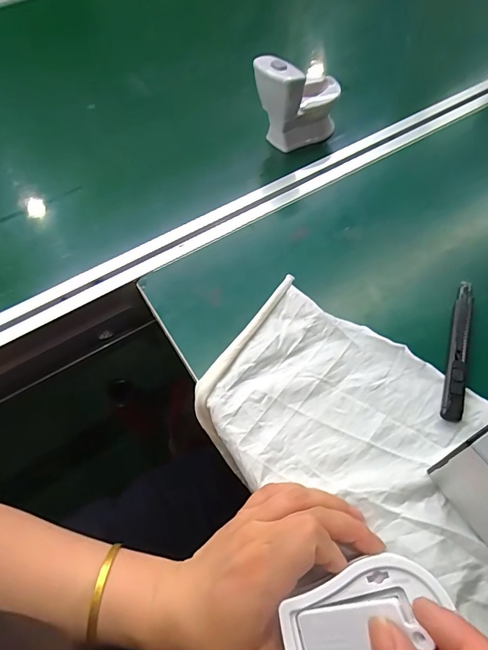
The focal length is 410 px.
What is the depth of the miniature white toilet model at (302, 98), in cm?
50.6
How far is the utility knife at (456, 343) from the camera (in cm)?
34.7
